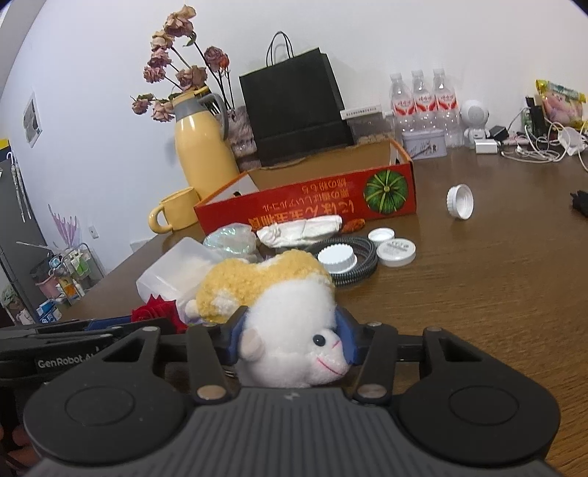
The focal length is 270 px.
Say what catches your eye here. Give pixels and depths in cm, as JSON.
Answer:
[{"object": "coiled hose", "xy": [361, 267], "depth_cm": 24.4}, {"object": "loose cap", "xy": [459, 202], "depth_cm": 28.2}, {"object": "yellow-and-white plush toy", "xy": [279, 301], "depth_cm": 13.7}]

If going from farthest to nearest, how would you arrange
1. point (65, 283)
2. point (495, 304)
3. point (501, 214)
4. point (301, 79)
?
point (65, 283)
point (301, 79)
point (501, 214)
point (495, 304)

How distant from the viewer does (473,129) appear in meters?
0.57

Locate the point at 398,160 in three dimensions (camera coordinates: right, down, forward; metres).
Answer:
(0.175, -0.140, 0.416)

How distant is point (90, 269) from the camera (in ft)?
5.01

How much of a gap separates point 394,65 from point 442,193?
1.560ft

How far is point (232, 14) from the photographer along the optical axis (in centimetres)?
63.2

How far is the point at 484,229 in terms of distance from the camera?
256 millimetres

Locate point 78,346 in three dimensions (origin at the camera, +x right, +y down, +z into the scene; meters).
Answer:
(-0.109, 0.052, 0.101)

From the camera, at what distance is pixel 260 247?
1.161ft

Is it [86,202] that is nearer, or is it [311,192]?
[311,192]

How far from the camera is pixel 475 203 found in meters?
0.32

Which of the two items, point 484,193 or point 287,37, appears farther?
point 287,37

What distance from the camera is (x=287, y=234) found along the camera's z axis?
1.086 ft

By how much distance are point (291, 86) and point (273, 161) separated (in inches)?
8.54

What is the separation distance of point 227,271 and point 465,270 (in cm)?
20.2

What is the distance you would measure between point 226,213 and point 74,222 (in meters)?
1.79

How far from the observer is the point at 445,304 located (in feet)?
0.62
